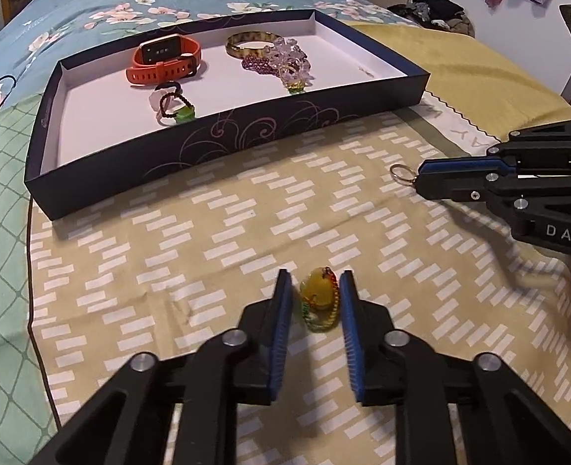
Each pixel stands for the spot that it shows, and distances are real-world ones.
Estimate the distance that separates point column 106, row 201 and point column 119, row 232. Roughly 2.6 cm.
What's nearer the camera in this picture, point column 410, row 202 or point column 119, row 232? That's point column 119, row 232.
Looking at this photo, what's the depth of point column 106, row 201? Its depth is about 15.2 cm.
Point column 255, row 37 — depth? Its depth is about 28.6 cm.
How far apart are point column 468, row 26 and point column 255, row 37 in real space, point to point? Around 165.1 cm, point to point.
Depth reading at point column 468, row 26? Depth: 118.3 cm.
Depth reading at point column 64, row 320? Close to 11.1 cm.
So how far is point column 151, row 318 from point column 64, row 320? ~4.7 cm
